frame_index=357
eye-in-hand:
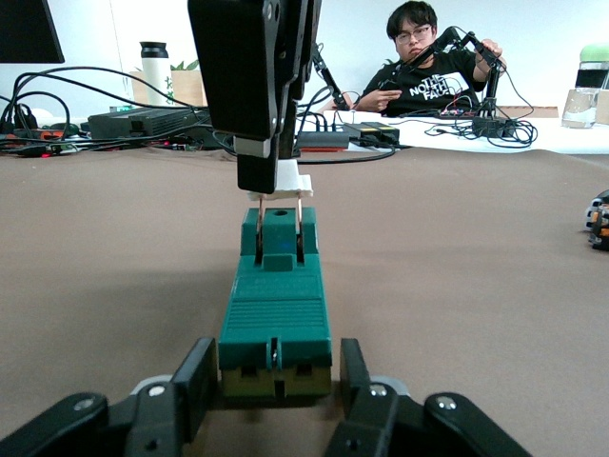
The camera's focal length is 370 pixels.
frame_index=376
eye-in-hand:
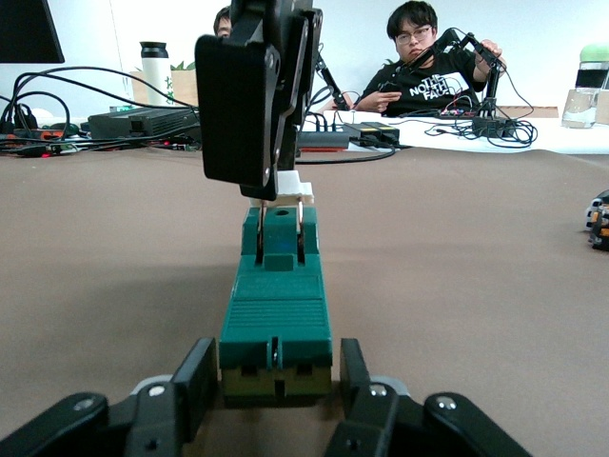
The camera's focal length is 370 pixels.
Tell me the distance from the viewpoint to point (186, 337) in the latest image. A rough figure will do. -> 0.19 metres.
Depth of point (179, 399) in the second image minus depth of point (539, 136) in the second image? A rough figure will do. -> -0.73 metres.
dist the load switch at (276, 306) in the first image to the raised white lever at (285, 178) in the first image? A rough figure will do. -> 0.09 metres.
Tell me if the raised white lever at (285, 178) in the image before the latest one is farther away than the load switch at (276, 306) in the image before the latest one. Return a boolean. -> True
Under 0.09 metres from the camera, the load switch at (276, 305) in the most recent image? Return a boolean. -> False
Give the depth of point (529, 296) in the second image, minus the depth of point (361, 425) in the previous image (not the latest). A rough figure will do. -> 0.13 metres.
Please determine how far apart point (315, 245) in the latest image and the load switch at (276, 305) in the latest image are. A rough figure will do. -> 0.05 metres.
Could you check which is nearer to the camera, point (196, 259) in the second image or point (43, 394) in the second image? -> Point (43, 394) in the second image.
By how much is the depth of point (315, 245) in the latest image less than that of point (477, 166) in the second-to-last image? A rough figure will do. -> 0.35 metres.
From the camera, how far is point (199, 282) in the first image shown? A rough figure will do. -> 0.24 metres.
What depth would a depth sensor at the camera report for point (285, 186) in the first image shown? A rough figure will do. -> 0.22 metres.
